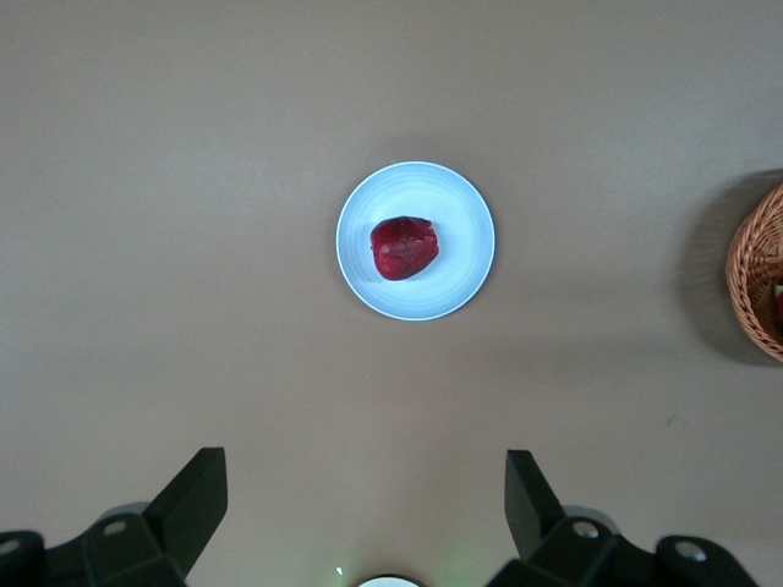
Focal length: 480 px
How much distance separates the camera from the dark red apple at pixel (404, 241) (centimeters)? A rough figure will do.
Around 55 centimeters.
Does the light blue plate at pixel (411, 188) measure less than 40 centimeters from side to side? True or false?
true
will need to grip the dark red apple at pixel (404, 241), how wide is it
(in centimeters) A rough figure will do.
Probably around 8 centimeters.
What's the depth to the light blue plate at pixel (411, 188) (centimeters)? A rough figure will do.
Its depth is about 60 centimeters.
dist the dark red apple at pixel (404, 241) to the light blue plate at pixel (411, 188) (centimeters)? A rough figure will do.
approx 9 centimeters
